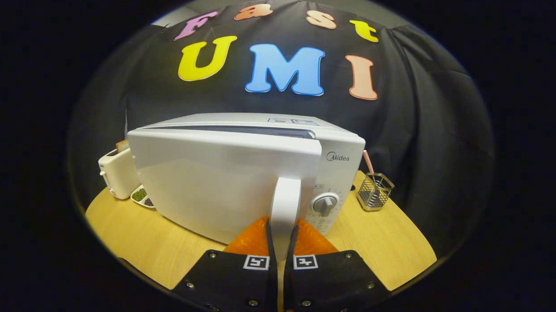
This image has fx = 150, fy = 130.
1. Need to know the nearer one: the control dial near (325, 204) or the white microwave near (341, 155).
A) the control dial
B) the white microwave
B
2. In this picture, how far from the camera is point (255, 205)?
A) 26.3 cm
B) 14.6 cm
B
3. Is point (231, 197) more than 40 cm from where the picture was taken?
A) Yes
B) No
B
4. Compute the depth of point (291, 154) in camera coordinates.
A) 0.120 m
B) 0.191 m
A
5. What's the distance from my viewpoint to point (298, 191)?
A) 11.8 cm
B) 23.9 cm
A
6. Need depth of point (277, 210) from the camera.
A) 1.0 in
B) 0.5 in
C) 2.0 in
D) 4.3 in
D
